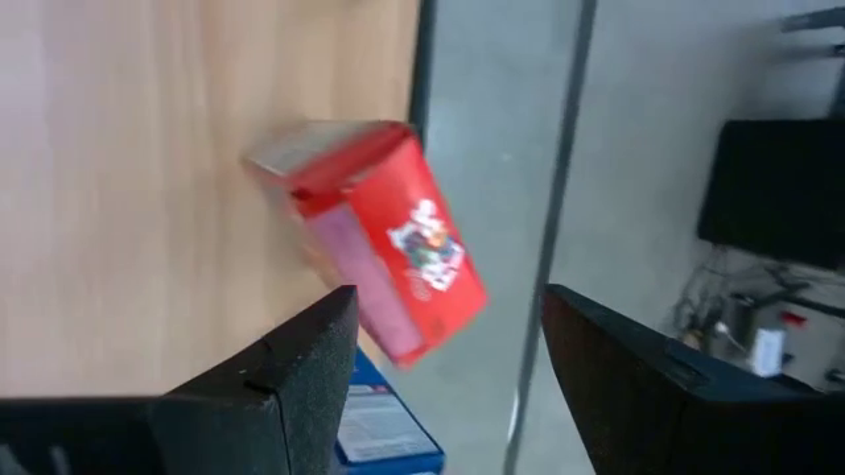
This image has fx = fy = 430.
Question: How far do I need to slide sideways to line up with the red carton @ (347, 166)? Answer in a sentence.
Answer: The lateral move that lines the hand up with the red carton is 1.3 inches left.

Question: How far do I need to slide sideways to line up with the blue box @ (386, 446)? Answer in a sentence.
Answer: The lateral move that lines the hand up with the blue box is 0.9 inches left.

Question: If we only count the gripper's forward direction, how far is the red carton from the fingertips? Answer in a sentence.
Answer: Moving straight along its axis, the tool tip reaches the level of the red carton after 1.4 inches.

Question: Give the depth of the blue box relative to the camera. Answer in a sentence.
Answer: As far as I can tell, the blue box is 6.2 inches from the camera.

